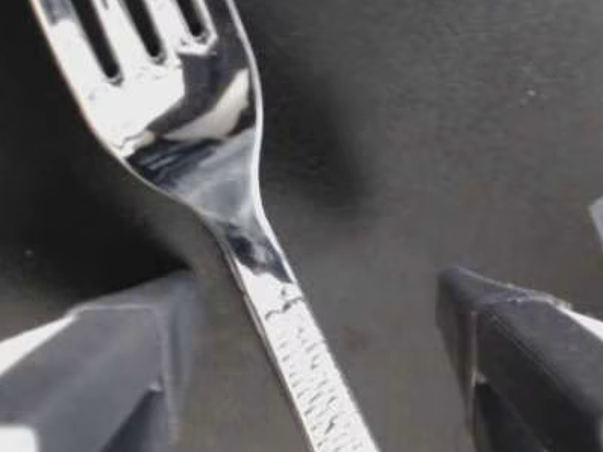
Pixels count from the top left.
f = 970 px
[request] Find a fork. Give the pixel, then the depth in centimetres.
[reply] (282,320), 17.1 centimetres
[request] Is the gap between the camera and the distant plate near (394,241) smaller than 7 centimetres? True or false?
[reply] I can't spot any distant plate.
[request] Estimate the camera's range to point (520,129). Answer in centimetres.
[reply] ~17.1 centimetres
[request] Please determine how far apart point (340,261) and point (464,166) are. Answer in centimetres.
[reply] ~2.8 centimetres
